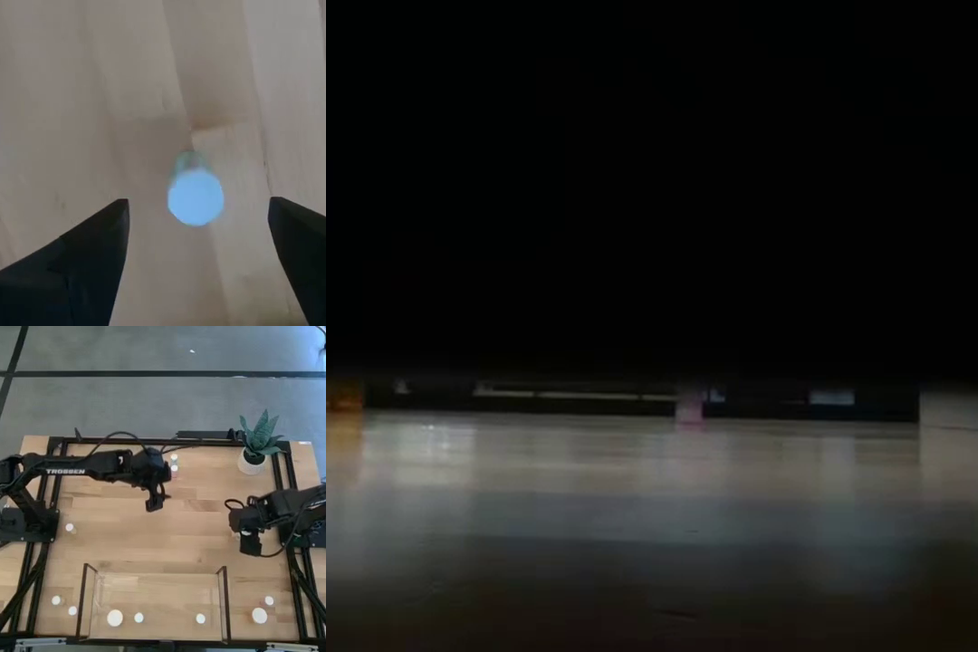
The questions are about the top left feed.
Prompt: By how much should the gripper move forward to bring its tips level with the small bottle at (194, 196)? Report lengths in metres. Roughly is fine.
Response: 0.02 m.

